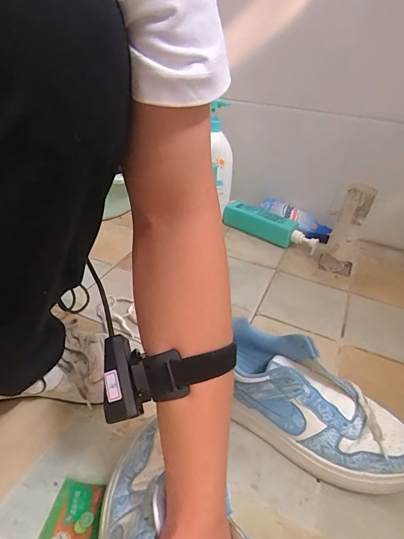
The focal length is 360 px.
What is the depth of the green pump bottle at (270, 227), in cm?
85.9
